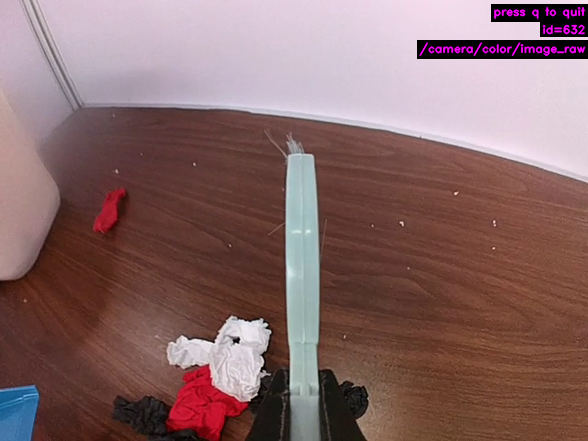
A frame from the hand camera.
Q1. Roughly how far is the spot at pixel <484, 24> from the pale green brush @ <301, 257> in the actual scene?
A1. 386 mm

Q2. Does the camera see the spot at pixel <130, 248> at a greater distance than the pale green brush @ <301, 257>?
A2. Yep

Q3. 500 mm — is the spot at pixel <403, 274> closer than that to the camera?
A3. Yep

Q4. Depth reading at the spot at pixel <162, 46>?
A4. 457 mm

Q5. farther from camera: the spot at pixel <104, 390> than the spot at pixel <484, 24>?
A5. Nope

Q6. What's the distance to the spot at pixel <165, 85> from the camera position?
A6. 520 mm

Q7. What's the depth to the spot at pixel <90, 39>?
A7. 483 mm

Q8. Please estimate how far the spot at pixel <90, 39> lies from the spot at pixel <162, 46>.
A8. 217 mm

